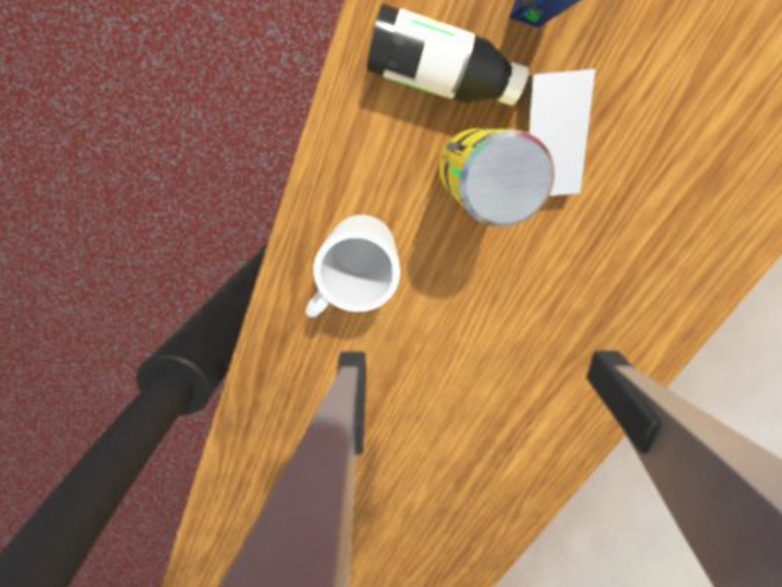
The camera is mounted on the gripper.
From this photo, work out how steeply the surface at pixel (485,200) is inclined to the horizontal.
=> 0°
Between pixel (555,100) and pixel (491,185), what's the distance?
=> 13.6 cm
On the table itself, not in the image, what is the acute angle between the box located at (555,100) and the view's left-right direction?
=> 86°
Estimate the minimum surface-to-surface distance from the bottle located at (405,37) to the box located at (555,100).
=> 0.8 cm
